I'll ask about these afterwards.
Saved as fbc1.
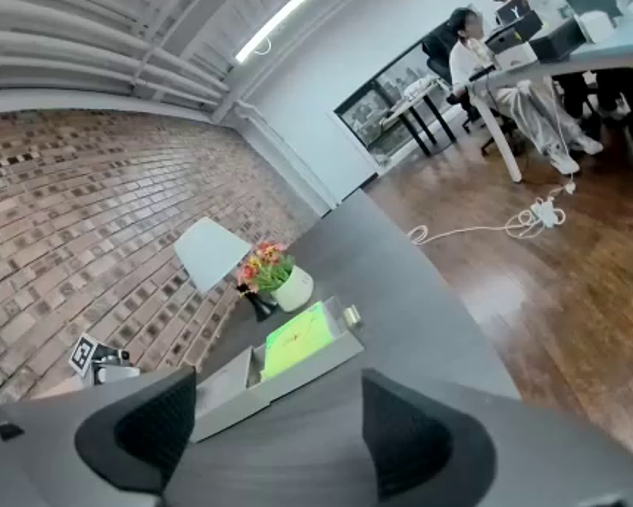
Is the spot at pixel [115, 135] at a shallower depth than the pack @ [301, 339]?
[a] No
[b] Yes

a

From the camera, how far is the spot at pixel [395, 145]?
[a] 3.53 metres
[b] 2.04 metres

a

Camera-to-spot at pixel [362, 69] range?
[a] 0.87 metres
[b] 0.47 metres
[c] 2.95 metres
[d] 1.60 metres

c

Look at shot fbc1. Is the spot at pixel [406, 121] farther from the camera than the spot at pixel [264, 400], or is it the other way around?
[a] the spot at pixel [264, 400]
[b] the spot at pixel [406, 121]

b

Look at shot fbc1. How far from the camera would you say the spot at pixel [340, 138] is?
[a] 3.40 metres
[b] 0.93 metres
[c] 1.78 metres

a

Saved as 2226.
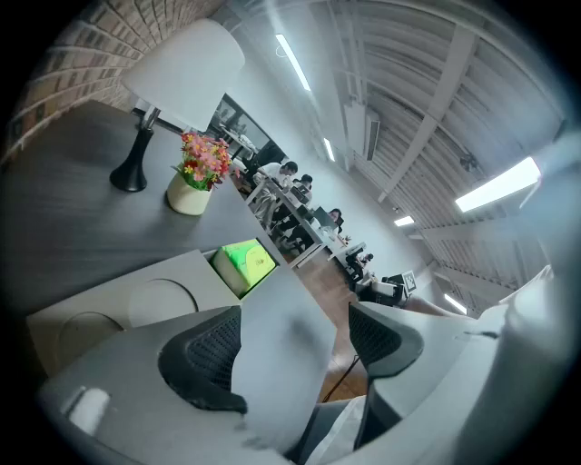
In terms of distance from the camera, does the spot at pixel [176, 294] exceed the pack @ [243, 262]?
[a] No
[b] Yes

a

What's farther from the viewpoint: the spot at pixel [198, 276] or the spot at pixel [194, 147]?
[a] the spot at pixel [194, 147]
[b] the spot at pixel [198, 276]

a

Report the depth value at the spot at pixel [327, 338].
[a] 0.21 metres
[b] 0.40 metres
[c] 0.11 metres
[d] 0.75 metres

b

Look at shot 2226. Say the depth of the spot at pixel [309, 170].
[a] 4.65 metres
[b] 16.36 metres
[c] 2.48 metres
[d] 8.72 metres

a

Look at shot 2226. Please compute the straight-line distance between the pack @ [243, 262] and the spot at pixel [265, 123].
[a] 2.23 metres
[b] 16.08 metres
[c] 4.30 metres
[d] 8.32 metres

c

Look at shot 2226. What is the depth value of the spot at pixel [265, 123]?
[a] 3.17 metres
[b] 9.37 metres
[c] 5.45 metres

a

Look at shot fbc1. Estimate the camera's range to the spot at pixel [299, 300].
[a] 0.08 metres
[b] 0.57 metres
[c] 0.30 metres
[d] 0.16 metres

b

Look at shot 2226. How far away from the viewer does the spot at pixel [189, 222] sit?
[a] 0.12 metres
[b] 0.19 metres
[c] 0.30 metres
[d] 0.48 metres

c

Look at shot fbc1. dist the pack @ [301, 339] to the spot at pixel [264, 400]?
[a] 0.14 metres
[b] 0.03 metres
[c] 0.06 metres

a

